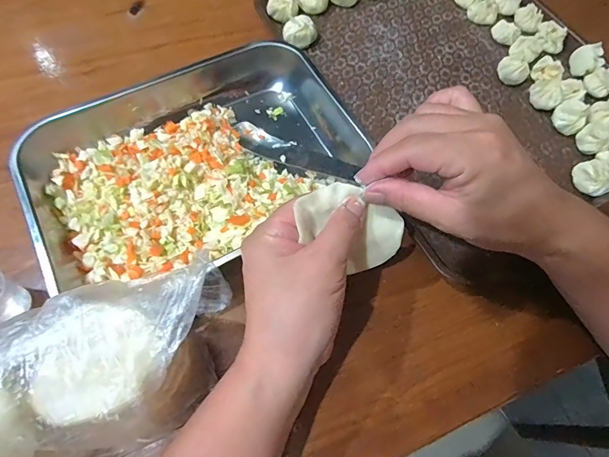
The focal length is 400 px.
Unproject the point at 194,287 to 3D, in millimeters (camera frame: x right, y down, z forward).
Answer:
(-58, 31, 219)

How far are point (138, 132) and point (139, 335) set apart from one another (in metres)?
0.227

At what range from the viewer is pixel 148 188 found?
318 millimetres

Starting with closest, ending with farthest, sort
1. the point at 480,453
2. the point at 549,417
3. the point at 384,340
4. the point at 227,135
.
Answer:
the point at 384,340
the point at 227,135
the point at 480,453
the point at 549,417

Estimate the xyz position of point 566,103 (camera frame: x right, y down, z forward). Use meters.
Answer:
(0.253, -0.120, 0.358)

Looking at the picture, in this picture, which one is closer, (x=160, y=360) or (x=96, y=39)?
(x=160, y=360)

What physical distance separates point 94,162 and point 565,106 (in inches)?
16.91

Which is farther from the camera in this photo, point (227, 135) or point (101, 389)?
point (227, 135)

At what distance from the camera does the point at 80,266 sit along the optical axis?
311mm

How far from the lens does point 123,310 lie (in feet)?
0.682

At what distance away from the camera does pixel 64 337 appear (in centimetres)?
20.7

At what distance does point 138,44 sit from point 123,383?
363mm

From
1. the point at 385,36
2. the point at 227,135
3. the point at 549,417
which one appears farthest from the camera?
the point at 549,417

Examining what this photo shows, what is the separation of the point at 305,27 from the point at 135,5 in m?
0.205

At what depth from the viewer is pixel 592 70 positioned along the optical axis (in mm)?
384

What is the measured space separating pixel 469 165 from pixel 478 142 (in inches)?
0.52

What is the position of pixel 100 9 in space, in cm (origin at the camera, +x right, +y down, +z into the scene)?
(-22.7, -24.6, 45.2)

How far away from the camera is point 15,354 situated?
20.5 centimetres

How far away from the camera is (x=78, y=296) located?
215 millimetres

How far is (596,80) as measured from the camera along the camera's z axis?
15.10 inches

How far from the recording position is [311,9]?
432 millimetres

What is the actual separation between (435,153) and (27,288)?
0.311 meters

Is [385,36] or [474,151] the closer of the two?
[474,151]
